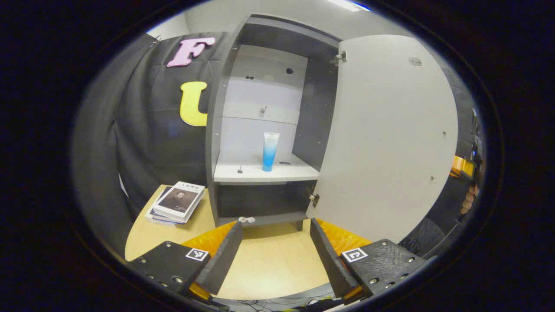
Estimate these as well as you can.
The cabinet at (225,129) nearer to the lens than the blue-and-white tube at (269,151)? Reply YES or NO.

NO.

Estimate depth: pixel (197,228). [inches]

19.1 inches.

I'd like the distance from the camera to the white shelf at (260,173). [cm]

45.1 centimeters.

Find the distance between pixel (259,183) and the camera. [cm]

73.4 centimeters.

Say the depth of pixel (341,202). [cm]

37.8 centimeters.

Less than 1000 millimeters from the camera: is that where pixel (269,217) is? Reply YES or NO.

YES.

